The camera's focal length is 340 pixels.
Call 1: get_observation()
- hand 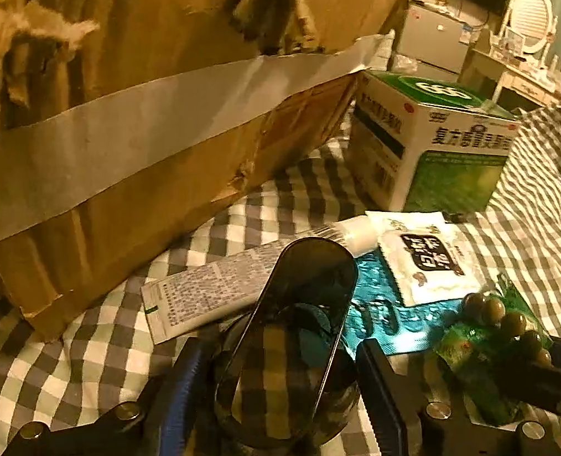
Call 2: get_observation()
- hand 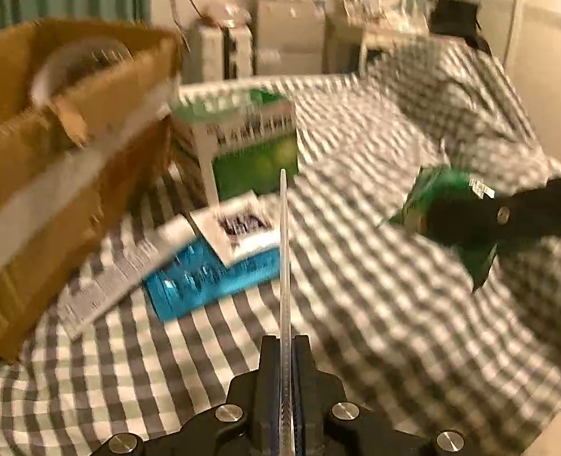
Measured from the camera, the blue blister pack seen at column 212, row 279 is 222 mm away.
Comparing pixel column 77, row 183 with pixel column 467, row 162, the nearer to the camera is pixel column 77, row 183.
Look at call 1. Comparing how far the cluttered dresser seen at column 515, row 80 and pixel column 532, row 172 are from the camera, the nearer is pixel column 532, row 172.
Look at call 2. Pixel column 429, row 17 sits 2020 mm from the camera.
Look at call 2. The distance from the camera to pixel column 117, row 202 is 253 mm.
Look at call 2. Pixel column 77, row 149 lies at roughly 166 mm from the camera.
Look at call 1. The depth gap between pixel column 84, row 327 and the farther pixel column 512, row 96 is 1368 mm.
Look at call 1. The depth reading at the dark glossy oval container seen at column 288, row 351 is 133 mm.
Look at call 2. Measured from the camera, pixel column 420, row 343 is 190 mm away.
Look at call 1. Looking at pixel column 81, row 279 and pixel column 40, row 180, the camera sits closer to pixel column 40, row 180.
